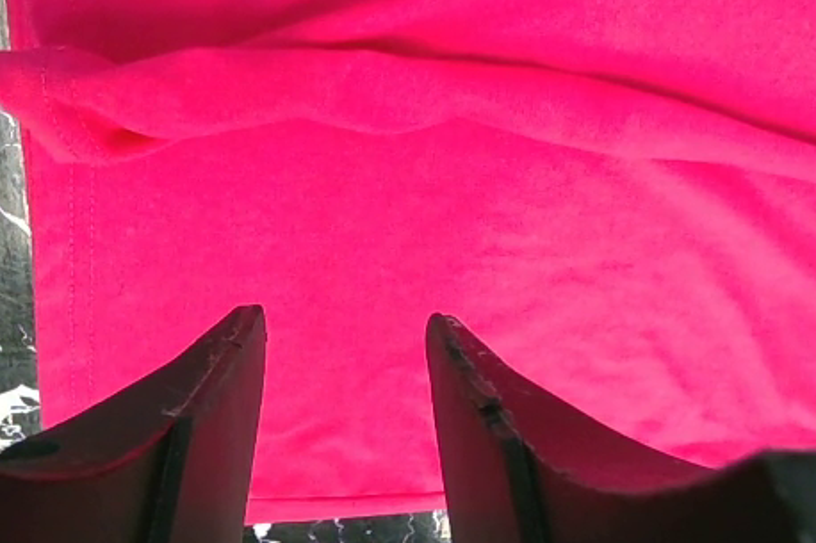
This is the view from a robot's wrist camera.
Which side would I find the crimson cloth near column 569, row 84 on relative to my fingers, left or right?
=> Right!
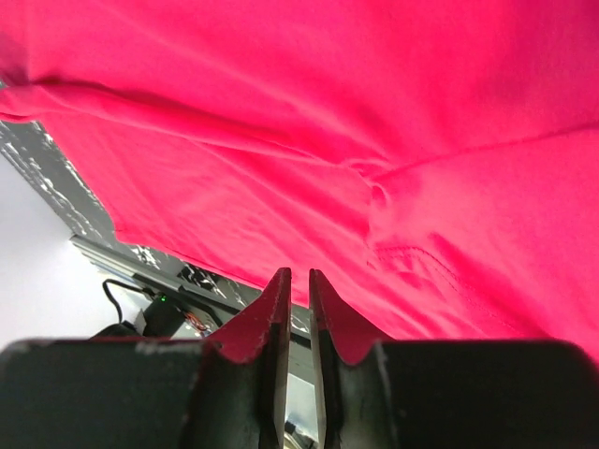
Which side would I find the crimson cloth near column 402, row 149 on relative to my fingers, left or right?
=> Right!
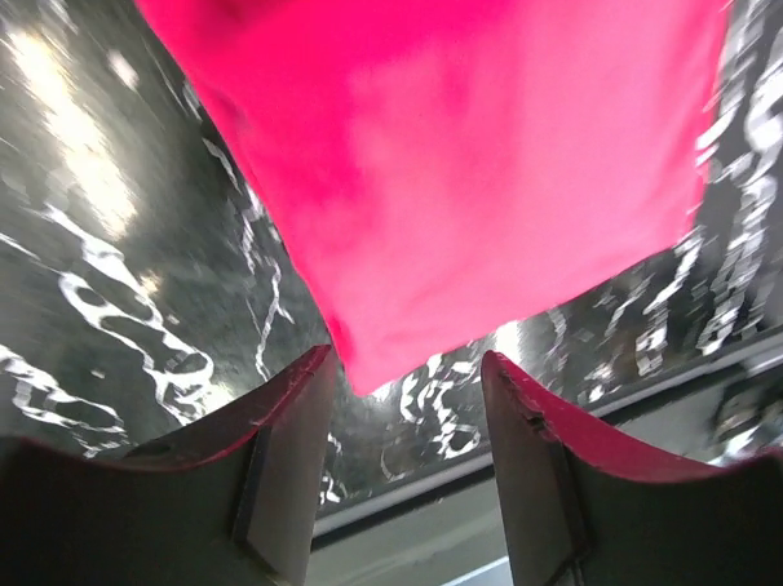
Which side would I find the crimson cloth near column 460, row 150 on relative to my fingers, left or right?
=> Right!
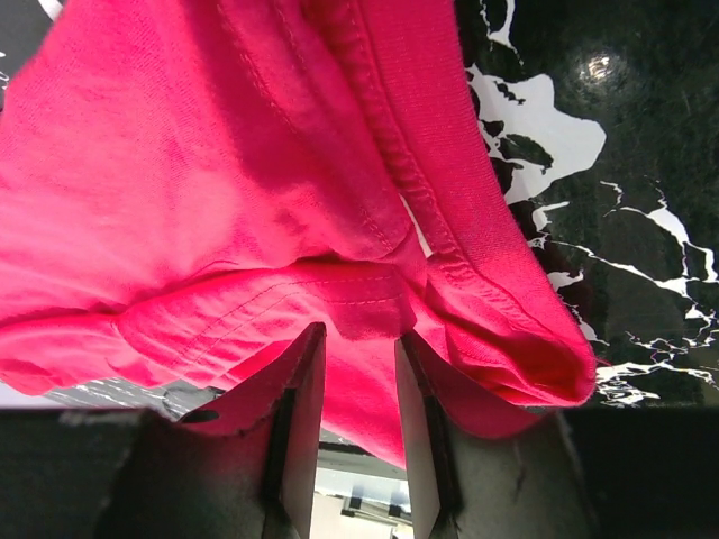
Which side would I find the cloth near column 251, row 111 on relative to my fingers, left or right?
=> Left!
